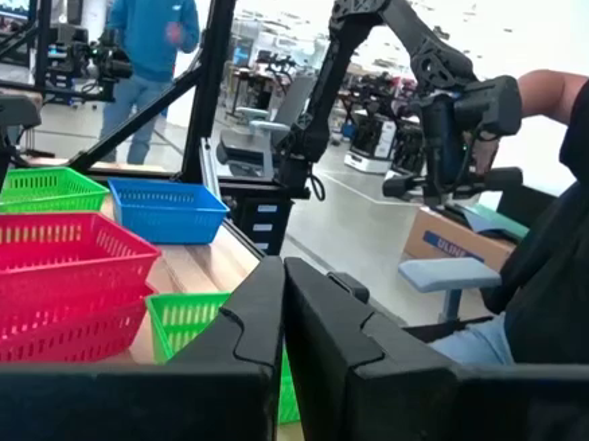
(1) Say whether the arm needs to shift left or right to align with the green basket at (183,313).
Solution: left
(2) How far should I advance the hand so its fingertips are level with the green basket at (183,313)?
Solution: 22.7 cm
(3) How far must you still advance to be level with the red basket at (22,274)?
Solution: 15.8 cm
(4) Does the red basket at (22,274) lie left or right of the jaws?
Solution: left
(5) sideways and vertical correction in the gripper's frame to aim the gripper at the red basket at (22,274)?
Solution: 16.3 cm left, 8.9 cm down
